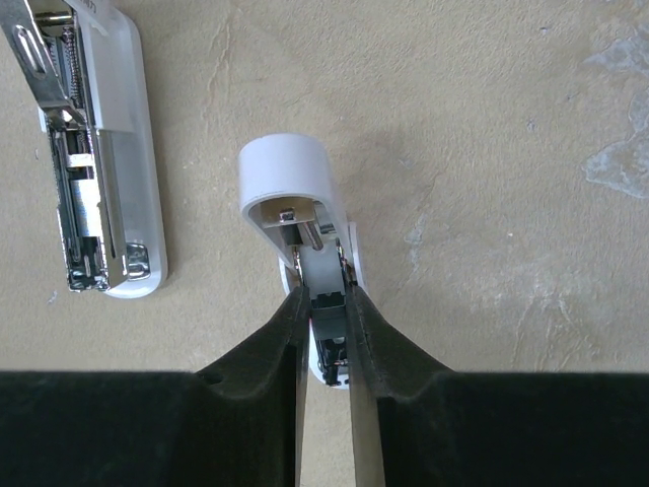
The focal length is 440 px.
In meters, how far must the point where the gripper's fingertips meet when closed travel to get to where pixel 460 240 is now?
0.056

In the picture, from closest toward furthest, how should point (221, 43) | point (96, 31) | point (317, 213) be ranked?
point (317, 213) < point (96, 31) < point (221, 43)

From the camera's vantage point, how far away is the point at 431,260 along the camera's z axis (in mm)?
168

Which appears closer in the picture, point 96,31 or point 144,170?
point 96,31

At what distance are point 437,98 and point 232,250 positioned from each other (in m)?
0.096

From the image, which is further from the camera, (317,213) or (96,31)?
(96,31)

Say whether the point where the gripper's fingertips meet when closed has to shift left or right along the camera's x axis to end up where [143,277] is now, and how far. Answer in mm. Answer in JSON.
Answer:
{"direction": "left", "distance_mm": 70}

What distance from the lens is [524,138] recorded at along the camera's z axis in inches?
6.19

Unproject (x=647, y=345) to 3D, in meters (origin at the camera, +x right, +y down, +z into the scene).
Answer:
(0.126, 0.040, 0.167)

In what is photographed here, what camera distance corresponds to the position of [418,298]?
17.2 cm

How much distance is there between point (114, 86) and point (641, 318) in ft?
0.686

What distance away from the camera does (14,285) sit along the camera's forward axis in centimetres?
18.6

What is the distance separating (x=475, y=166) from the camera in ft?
0.527

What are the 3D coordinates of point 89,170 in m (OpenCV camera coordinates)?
(-0.077, -0.024, 0.146)

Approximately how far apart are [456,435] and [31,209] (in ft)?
0.640

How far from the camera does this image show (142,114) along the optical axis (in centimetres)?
16.1

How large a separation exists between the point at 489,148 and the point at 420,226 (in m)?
0.037

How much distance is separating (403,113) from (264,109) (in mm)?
51

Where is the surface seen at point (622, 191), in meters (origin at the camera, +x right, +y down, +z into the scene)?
(0.109, -0.019, 0.158)

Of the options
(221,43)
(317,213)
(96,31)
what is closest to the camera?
(317,213)

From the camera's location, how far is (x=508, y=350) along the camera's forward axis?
0.173 meters

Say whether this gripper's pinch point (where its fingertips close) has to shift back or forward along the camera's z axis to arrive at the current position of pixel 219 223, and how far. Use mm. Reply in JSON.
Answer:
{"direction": "forward", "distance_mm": 24}

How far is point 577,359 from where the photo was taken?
0.171 metres

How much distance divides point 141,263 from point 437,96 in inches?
4.91

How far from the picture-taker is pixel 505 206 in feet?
0.532

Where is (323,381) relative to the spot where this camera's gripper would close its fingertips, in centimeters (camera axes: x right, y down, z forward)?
(-0.1, 3.9, 2.9)
